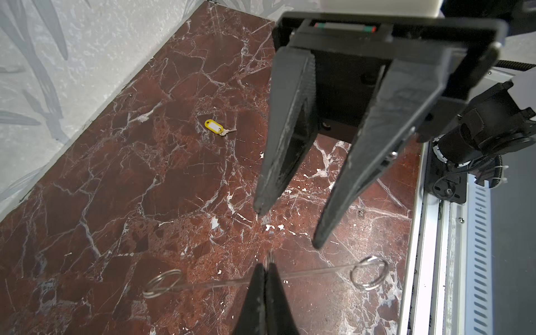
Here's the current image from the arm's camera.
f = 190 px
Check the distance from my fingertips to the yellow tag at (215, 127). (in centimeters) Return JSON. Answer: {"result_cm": 37.6}
